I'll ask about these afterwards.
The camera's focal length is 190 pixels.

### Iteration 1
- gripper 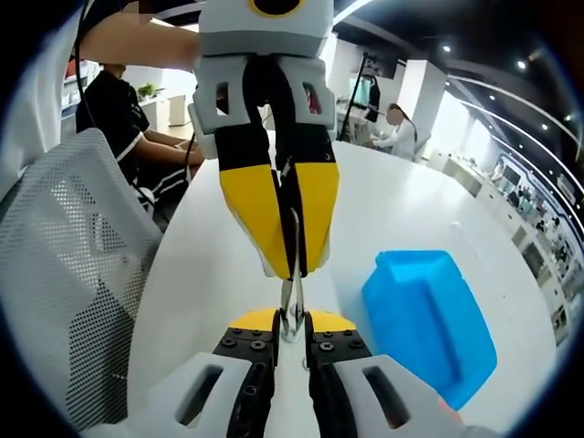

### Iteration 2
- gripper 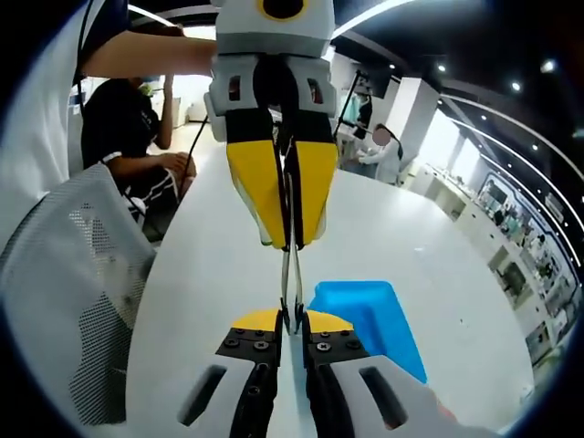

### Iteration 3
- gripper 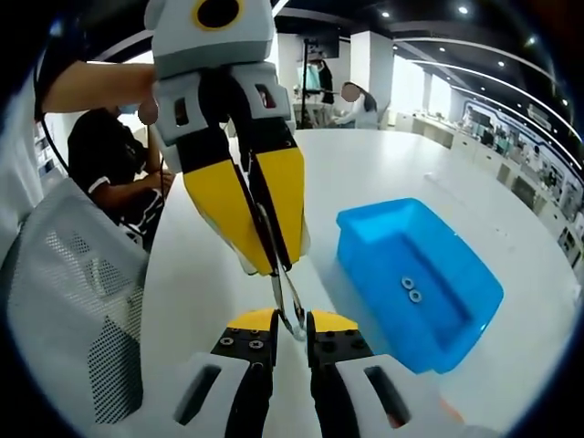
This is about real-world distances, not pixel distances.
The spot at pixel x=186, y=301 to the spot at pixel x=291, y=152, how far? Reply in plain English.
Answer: Straight-line distance, the spot at pixel x=186, y=301 to the spot at pixel x=291, y=152: 17 centimetres.
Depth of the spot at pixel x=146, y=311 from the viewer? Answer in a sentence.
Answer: The distance from the camera to the spot at pixel x=146, y=311 is 14 centimetres.
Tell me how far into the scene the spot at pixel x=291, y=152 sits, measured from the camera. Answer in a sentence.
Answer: From where the picture was taken, the spot at pixel x=291, y=152 is about 8 centimetres away.
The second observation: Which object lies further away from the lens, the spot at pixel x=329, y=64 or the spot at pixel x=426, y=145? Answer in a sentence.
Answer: Between the spot at pixel x=329, y=64 and the spot at pixel x=426, y=145, the object deeper in the scene is the spot at pixel x=426, y=145.
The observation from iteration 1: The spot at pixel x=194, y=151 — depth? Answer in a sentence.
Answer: The z-distance from the camera to the spot at pixel x=194, y=151 is 69 centimetres.
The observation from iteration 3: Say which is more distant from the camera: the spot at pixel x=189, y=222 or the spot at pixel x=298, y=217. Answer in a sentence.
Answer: Ranking the spot at pixel x=189, y=222 and the spot at pixel x=298, y=217 by depth, the farther comes out as the spot at pixel x=189, y=222.
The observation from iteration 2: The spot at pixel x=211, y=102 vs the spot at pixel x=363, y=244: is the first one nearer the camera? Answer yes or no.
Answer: yes
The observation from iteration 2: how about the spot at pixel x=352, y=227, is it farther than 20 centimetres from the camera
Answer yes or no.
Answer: yes
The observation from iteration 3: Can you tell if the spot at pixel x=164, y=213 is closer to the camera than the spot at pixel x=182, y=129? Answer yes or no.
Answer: no
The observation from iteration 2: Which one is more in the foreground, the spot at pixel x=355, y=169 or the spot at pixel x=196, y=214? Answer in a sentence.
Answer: Of the spot at pixel x=196, y=214 and the spot at pixel x=355, y=169, the one nearer the lens is the spot at pixel x=196, y=214.
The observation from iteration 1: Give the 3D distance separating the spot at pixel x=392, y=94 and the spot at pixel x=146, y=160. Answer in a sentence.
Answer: Between the spot at pixel x=392, y=94 and the spot at pixel x=146, y=160, the distance is 449 centimetres.
